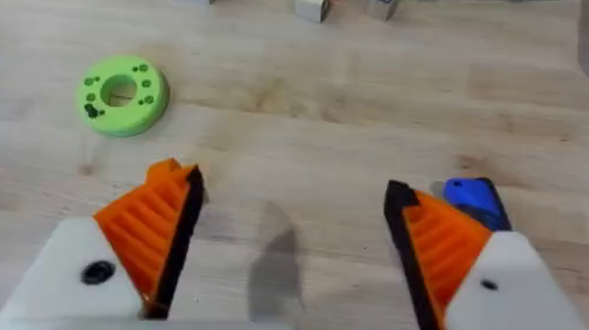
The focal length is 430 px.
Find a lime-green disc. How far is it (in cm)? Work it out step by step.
Position in the image: (119, 121)
Edge pixels: (91, 126), (151, 66)
Size in pixels = sqrt((151 - 91)^2 + (126 - 66)^2) = 85 px
True size: about 8.4 cm
Distance = focal length * true size / size in pixels = 430 * 8.4 / 85 = 42.5 cm
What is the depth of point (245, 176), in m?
0.420
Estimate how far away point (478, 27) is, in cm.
46.8
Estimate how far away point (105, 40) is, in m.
0.477
